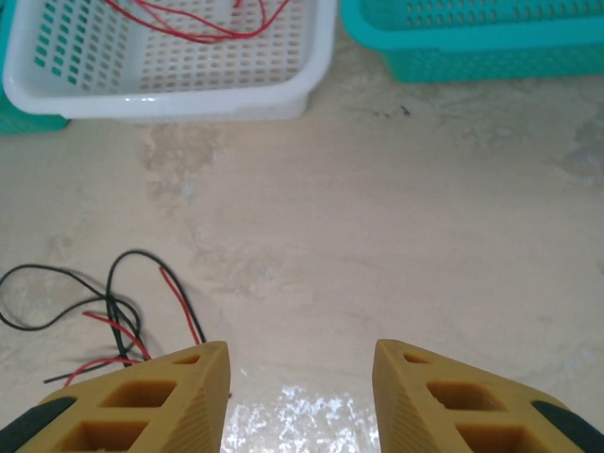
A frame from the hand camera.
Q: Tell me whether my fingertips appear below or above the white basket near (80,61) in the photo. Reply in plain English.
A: In the photo, the fingertips are below the white basket near (80,61).
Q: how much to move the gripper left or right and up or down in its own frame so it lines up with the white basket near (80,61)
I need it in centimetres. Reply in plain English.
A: The alignment correction needed for the white basket near (80,61) in the gripper's frame is 21 centimeters to the left and 5 centimeters up.
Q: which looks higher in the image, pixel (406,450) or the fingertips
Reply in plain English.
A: In the image, the fingertips appear higher than pixel (406,450).
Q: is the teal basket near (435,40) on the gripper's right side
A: yes
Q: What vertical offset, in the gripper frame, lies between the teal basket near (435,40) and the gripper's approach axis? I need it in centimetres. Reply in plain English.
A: Aligning the fingers with the teal basket near (435,40), as seen in the wrist camera, takes a vertical move of 7 centimeters up.
